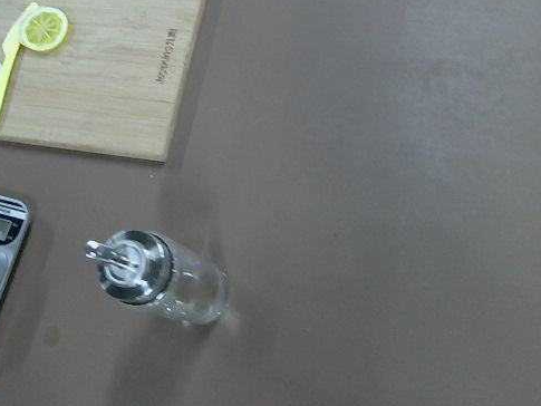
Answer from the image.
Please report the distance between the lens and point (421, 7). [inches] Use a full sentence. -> The camera is separated from point (421, 7) by 22.0 inches.
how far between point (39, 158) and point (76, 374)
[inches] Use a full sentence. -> The distance separating point (39, 158) and point (76, 374) is roughly 9.7 inches.
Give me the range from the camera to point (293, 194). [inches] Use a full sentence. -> Measured from the camera, point (293, 194) is 20.8 inches away.
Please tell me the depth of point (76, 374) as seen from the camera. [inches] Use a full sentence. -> The z-distance from the camera to point (76, 374) is 20.3 inches.
